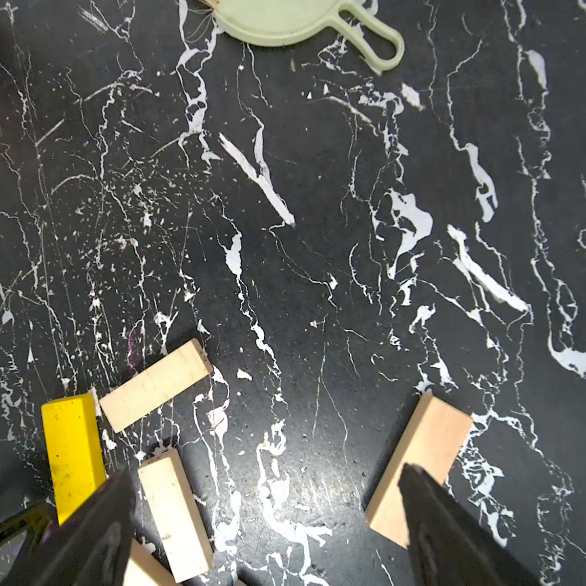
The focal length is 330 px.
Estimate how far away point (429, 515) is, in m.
0.085
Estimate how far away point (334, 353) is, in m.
0.230
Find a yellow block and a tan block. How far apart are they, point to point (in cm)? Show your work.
Yellow block: at (71, 432), depth ≈ 22.4 cm
Tan block: at (162, 477), depth ≈ 22.1 cm
Offset in the image plane ≈ 6.9 cm
Depth offset = 22.4 − 22.1 = 0.3 cm
Total distance = √(offset in the image plane² + depth offset²) = √(6.9² + 0.3²) = 6.9 cm
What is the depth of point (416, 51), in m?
0.231
